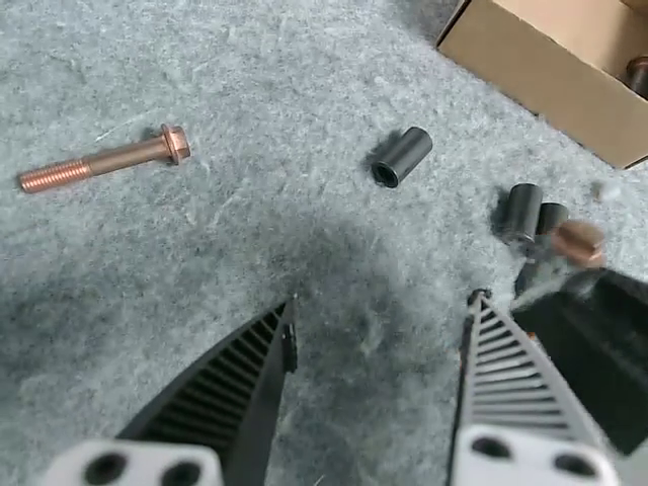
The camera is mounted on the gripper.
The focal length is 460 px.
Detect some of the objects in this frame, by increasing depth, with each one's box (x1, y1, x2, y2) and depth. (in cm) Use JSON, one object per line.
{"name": "copper flange bolt", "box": [552, 220, 604, 268], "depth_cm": 15.5}
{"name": "copper flange bolt", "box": [19, 125, 190, 193], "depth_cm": 21.7}
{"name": "cardboard box", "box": [437, 0, 648, 168], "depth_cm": 25.6}

